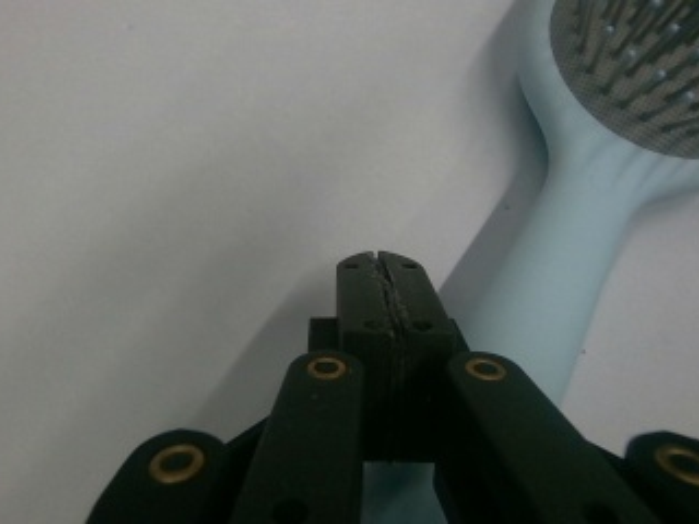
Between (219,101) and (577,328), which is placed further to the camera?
(219,101)

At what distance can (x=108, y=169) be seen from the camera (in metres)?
0.13

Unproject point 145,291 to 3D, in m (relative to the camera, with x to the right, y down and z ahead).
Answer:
(-0.053, 0.008, 0.120)

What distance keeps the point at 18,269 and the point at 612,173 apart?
0.15 meters

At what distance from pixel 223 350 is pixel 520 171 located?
0.09 m

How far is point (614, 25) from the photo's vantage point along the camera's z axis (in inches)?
4.75

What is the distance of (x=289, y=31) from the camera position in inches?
5.75

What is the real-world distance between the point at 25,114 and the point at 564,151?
0.495 ft

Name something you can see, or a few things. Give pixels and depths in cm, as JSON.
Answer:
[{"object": "handle", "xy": [571, 284], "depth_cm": 11.5}]

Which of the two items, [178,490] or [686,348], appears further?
[686,348]

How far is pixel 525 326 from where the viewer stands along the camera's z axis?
108 mm

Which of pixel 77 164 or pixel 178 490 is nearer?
pixel 178 490

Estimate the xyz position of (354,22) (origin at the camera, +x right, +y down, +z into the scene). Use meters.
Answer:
(0.002, -0.075, 0.148)

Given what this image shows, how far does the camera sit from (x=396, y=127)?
137 millimetres

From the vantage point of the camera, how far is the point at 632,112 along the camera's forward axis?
0.388 feet

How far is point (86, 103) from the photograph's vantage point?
13.6 centimetres

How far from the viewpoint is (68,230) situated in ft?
0.41
